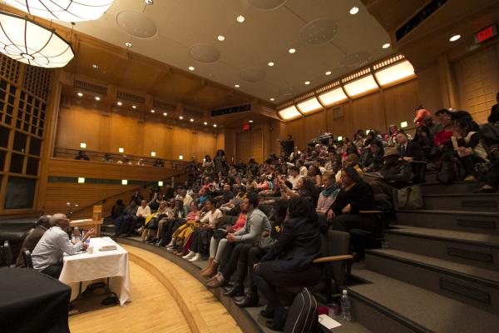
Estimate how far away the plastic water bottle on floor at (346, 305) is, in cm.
167.9
